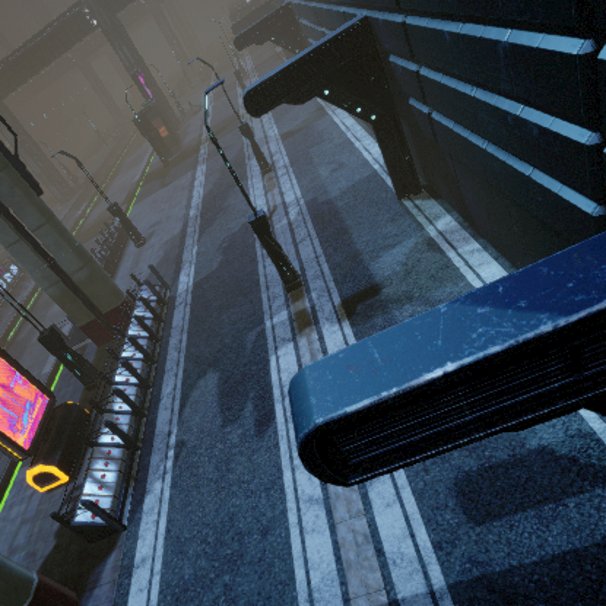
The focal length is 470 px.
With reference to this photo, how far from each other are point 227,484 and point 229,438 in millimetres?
1238

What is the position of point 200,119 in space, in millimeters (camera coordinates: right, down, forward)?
(-9800, -16935, 45591)

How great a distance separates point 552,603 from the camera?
5654mm

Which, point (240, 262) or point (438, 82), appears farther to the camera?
point (240, 262)

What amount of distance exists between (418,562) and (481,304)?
5281 millimetres

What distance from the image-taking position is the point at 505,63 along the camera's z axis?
6803 millimetres

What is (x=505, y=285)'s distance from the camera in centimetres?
305

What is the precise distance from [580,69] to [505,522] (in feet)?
18.3

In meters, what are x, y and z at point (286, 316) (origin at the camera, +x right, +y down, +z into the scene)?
(-0.50, 0.43, 13.31)

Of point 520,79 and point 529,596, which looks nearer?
point 529,596

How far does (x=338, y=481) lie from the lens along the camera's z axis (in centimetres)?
312

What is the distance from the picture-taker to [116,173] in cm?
5410

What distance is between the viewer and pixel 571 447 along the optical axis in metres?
7.13

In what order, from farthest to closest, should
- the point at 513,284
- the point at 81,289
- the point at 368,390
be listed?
the point at 81,289
the point at 513,284
the point at 368,390

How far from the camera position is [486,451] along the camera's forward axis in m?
7.60

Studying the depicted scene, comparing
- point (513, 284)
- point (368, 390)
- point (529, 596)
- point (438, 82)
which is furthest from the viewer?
point (438, 82)

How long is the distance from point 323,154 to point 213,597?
18.8 m

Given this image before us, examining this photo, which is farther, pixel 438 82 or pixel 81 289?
pixel 81 289

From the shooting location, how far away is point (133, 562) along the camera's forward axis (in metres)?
8.70

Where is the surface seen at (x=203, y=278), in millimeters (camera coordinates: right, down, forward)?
(-3857, -882, 17865)

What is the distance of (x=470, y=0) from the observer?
23.1 ft

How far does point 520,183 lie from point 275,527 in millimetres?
7027

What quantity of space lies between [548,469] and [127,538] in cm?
817
